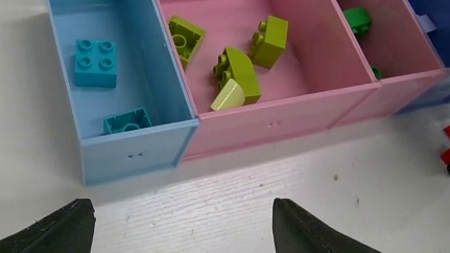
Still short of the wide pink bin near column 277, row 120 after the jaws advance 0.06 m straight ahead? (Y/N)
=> Y
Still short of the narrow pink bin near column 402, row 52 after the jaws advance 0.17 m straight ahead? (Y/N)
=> Y
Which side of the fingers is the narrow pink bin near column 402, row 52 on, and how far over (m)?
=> 0.19 m right
